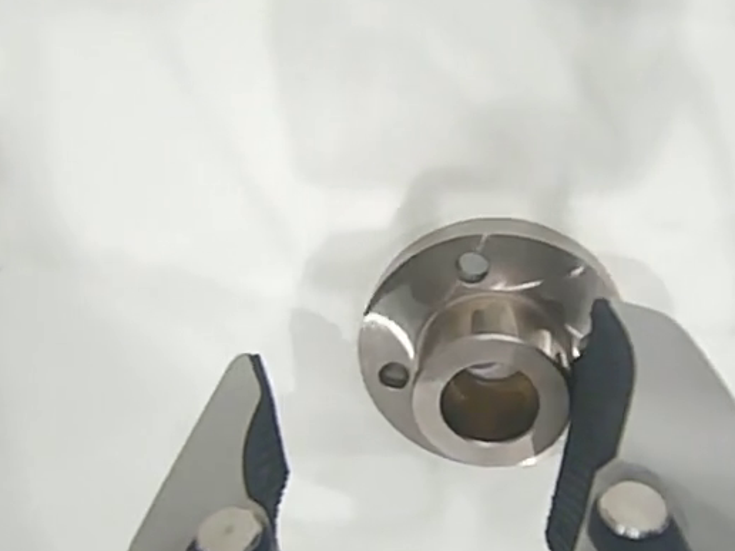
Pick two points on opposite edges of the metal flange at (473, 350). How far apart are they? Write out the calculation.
True size ~ 4.8 cm
Edge pixels: (432, 453), (525, 220)
Apparent size = sqrt((525 - 432)**2 + (453 - 220)**2) = 251 px
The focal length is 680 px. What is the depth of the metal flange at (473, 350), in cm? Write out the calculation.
Depth = focal length * true size / apparent size = 680 * 4.8 / 251 = 13.0 cm
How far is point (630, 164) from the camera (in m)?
0.124
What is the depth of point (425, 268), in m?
0.131
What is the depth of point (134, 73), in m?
0.125
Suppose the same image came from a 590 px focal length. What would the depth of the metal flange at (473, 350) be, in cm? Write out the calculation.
Depth = focal length * true size / apparent size = 590 * 4.8 / 251 = 11.3 cm
